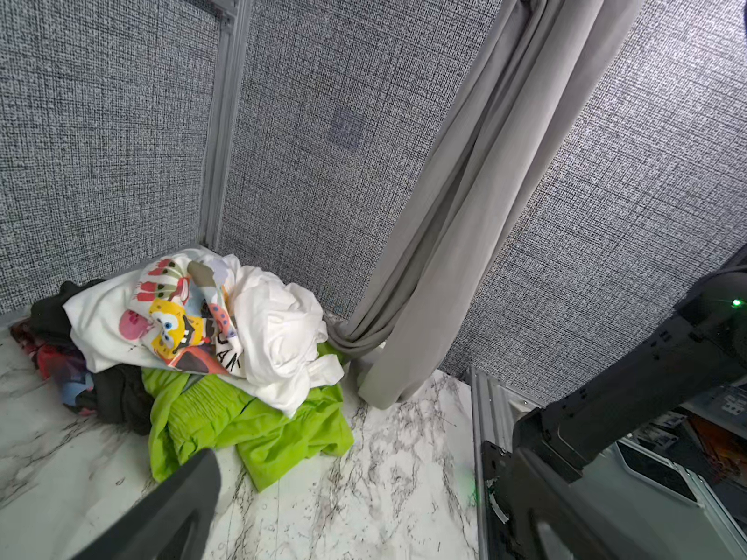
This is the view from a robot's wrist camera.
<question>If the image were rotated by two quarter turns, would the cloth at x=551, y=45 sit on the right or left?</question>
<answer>left</answer>
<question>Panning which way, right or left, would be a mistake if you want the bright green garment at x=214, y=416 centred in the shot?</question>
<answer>right</answer>
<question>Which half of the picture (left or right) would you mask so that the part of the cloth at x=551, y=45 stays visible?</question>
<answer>left</answer>
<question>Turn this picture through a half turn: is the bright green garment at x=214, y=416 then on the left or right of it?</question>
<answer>right</answer>
